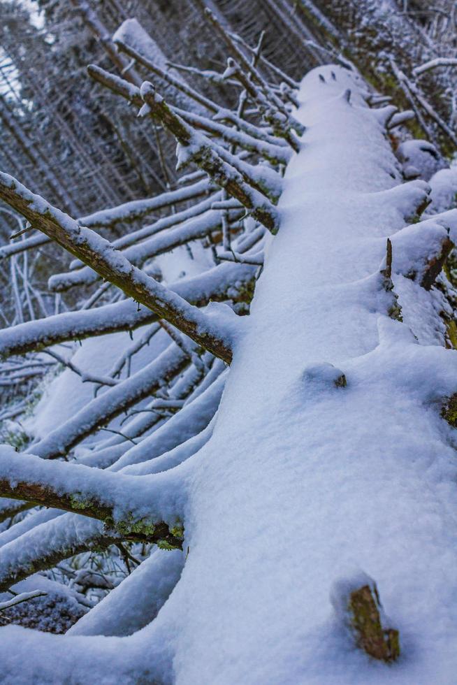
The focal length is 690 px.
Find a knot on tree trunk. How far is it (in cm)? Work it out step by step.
Pixel: (365, 617)
Edges: (344, 579), (390, 661)
Apparent span = √((390 − 344)² + (661 − 579)²) = 94 px
Real span ≈ 9.1 cm
Distance from the camera = focal length × real span / apparent span = 690 × 9.1 / 94 = 66.8 cm
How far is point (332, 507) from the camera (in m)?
0.81
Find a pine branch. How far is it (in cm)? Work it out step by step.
Pixel: (210, 159)
Edges: (141, 90), (277, 226)
Apparent span = √((277 − 141)² + (226 − 90)²) = 192 px
Real span ≈ 39.4 cm
Distance from the camera = focal length × real span / apparent span = 690 × 39.4 / 192 = 141.6 cm
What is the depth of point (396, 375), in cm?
94.0
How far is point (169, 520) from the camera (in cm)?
96.1
